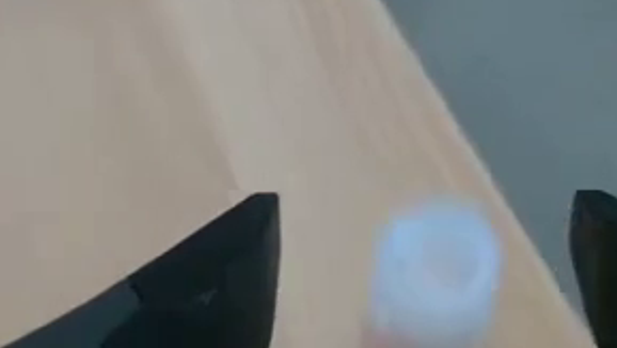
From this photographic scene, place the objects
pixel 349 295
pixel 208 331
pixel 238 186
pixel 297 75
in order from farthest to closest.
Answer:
pixel 297 75 > pixel 238 186 > pixel 349 295 > pixel 208 331

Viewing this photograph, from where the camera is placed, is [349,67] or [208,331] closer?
[208,331]

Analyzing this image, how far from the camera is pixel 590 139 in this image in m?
1.44

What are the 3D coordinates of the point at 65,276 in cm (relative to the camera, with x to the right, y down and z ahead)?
(-8.1, 3.4, 24.3)

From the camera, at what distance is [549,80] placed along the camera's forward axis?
1.54 meters

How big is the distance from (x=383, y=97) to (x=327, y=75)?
26mm

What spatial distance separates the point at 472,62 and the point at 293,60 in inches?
54.02

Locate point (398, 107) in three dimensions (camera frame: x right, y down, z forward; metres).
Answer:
(0.036, -0.027, 0.275)

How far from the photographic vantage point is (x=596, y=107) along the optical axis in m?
1.49

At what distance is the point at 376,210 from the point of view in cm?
25.0

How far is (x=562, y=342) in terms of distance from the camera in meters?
0.22

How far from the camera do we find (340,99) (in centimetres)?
27.9

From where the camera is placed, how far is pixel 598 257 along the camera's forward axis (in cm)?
9.5

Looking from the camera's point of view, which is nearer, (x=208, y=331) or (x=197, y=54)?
(x=208, y=331)

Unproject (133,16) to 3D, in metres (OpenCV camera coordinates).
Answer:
(-0.079, -0.072, 0.313)

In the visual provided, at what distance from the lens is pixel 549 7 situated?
1677mm

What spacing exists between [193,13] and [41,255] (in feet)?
0.41

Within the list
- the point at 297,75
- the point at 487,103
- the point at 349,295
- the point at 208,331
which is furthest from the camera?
the point at 487,103

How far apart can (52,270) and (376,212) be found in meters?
0.11

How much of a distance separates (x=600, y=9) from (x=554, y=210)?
2.052 ft

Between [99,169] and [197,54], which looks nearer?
[99,169]

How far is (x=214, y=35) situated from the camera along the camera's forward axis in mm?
303

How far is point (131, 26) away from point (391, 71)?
11.9cm
